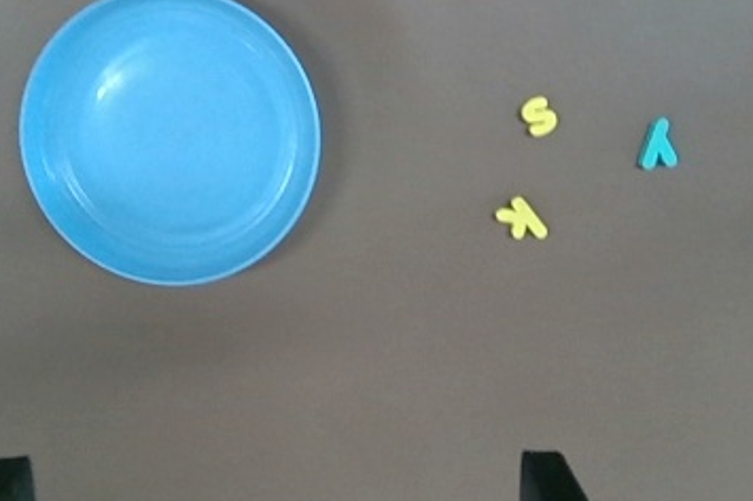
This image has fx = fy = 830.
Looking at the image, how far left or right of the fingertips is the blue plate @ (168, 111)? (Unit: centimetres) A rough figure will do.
left 10
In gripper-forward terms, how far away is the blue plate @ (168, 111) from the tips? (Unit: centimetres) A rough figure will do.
40
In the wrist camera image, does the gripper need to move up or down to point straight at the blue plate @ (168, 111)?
up
